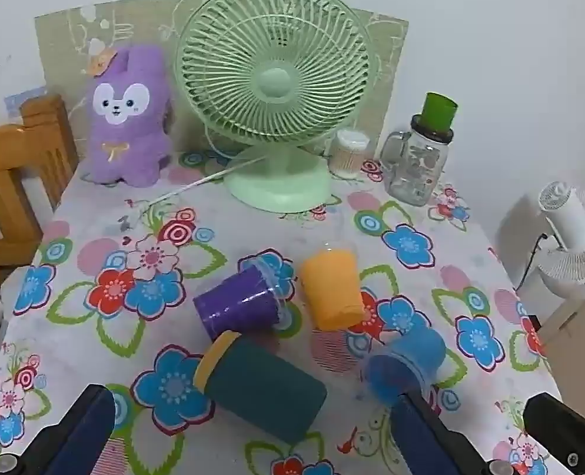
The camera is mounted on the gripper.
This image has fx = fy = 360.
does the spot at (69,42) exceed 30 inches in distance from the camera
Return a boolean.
False
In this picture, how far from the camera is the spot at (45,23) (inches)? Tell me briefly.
Maybe 15.9 inches.
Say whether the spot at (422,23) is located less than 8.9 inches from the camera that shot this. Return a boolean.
False
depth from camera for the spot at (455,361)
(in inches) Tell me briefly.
Looks like 15.3 inches.
